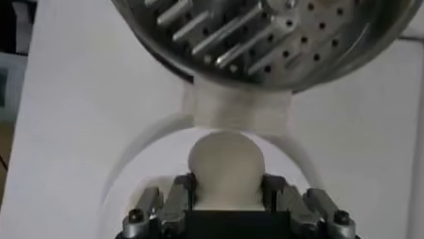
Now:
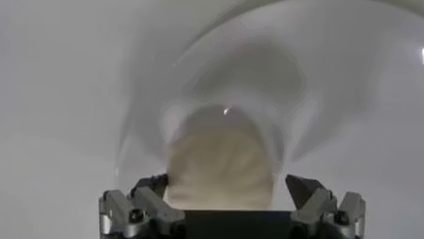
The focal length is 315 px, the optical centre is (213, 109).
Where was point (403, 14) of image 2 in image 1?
[257, 135]
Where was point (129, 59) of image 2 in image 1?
[111, 147]
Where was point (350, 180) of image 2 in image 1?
hidden
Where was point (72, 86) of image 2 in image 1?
[77, 161]
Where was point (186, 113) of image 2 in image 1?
[141, 180]
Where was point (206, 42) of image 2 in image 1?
[154, 144]
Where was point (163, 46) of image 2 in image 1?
[131, 141]
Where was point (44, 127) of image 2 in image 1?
[59, 184]
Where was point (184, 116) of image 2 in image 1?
[140, 182]
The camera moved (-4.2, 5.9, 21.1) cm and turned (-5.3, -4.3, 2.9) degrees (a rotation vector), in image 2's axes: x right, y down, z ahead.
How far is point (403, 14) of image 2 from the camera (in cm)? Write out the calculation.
Same point in image 1: (257, 135)
Lens distortion: small
Corrected for the turn = (257, 135) rotated by (5.3, 4.3, -2.9) degrees = (282, 103)
Shift in x = 282 - 403 = -121 px
Pixels from centre = 282 - 213 = 69 px
Depth = (focal length · move right - pixels from centre · move ahead) / shift = (315 · (-4.2) - 69 · 21.1) / (-121) = (-1323 - 1455.9) / (-121) = -2778.9 / (-121) = 23.0 cm
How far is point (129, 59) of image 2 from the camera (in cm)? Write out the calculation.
Same point in image 1: (111, 147)
Lens distortion: small
Corrected for the turn = (111, 147) rotated by (5.3, 4.3, -2.9) degrees = (138, 122)
Shift in y = 122 - 59 = 63 px
Pixels from centre = 122 - 109 = 13 px
Depth = (focal length · move down - pixels from centre · move ahead) / shift = (315 · 5.9 - 13 · 21.1) / 63 = (1858.5 - 274.3) / 63 = 1584.2 / 63 = 25.1 cm
